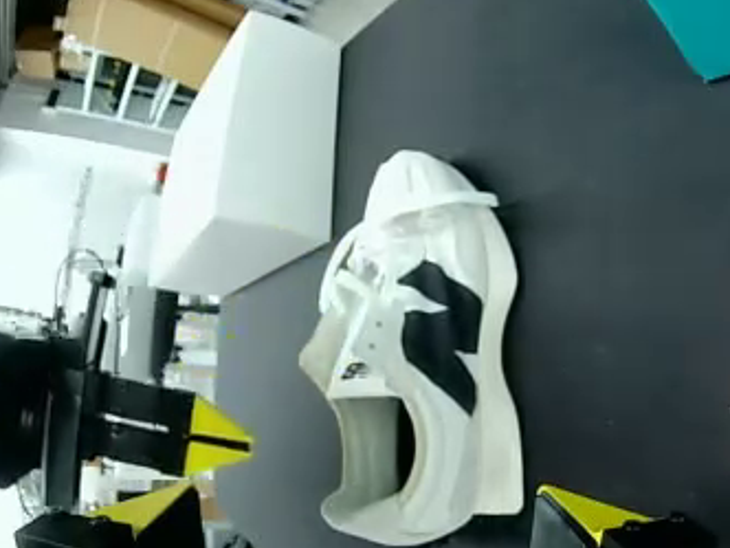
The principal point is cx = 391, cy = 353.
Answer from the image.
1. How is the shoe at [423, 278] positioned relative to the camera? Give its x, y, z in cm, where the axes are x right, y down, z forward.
(3.3, -3.3, 29.3)
